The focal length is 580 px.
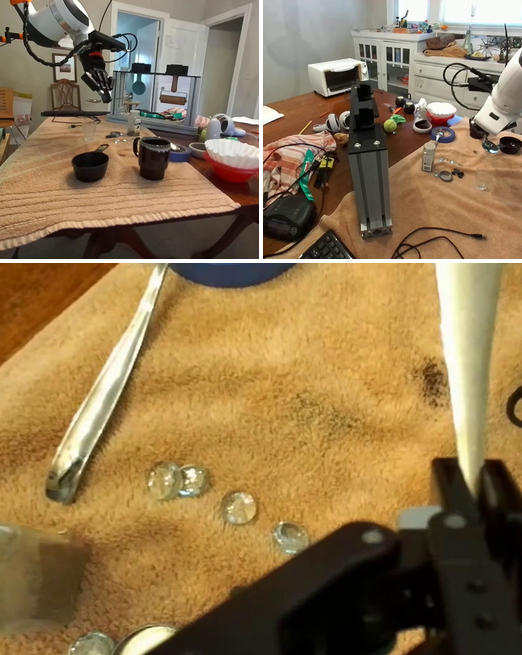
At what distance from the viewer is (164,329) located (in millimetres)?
346

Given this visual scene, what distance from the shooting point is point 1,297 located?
36.3 centimetres

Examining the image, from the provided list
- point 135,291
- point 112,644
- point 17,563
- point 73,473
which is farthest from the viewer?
point 135,291

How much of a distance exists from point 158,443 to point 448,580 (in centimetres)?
24.8

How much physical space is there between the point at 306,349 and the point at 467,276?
7.10 inches

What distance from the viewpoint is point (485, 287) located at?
0.162 meters

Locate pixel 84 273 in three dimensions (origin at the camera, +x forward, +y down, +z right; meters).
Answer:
(0.364, -0.111, -0.102)

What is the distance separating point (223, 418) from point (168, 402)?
33 mm

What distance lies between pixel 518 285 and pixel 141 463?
0.247 meters

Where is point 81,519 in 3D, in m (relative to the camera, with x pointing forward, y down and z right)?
(0.325, 0.031, -0.091)

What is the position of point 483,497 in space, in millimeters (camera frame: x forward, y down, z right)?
(145, 10, 58)

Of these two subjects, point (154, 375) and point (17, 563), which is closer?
point (17, 563)

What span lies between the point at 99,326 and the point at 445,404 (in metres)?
0.201

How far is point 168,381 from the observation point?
33.6 centimetres

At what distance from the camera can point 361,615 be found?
122mm

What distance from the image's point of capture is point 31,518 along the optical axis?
0.326 meters

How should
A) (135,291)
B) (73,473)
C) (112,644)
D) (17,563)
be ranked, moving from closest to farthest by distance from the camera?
(17,563) < (112,644) < (73,473) < (135,291)

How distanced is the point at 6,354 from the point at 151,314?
85 mm

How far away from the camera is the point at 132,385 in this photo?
33.6 cm

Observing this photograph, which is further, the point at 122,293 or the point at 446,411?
the point at 122,293

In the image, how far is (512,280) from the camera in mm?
339

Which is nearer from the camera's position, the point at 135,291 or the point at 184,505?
the point at 184,505

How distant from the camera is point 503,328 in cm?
33.2
